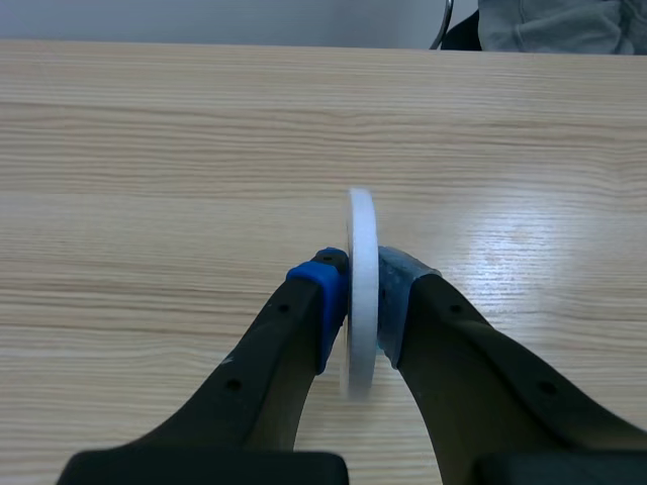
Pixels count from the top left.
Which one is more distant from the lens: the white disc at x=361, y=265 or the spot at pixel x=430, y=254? The spot at pixel x=430, y=254
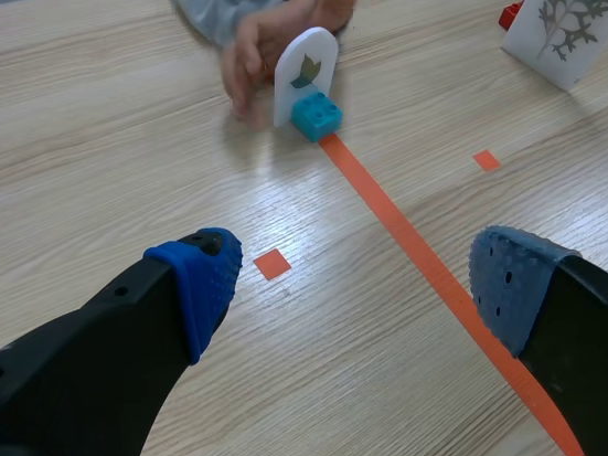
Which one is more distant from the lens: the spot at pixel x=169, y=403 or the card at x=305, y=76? The card at x=305, y=76
